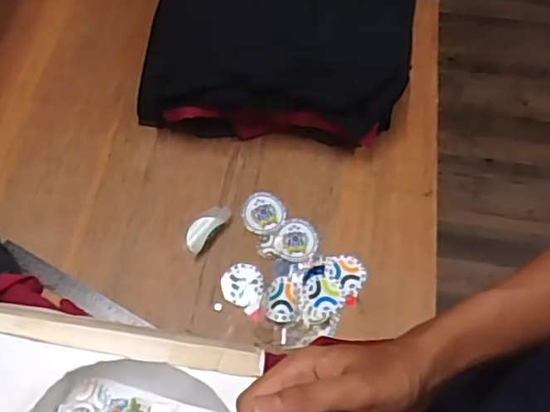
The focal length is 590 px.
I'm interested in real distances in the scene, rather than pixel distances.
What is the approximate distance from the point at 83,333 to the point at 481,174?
1.441m

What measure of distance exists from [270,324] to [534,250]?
1179 mm

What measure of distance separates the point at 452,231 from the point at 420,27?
0.791 meters

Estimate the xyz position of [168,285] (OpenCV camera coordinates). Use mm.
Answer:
(-140, 105, 772)

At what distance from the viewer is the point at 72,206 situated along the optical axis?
822mm

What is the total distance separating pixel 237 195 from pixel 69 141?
261mm

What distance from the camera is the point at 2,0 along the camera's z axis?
989 mm

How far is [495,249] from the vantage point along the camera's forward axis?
1.661 m

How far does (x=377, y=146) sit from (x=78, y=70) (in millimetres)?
468

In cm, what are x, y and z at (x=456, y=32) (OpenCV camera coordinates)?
(59.8, -57.0, 197.6)

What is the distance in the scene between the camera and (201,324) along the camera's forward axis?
0.757 m

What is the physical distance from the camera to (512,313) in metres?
0.418

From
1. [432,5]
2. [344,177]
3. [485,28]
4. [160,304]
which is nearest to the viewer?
[160,304]

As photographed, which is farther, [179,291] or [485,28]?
[485,28]

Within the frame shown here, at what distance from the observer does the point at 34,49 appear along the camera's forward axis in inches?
36.63

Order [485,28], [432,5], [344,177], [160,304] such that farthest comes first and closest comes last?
[485,28]
[432,5]
[344,177]
[160,304]

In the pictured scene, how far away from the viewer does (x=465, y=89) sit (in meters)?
1.898

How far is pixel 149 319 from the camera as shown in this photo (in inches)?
29.57

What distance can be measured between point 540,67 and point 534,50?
0.234ft

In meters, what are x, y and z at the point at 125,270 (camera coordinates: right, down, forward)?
(-0.197, 0.085, 0.776)

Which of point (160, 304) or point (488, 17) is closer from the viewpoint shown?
point (160, 304)

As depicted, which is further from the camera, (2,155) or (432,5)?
(432,5)

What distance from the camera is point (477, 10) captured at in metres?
2.039
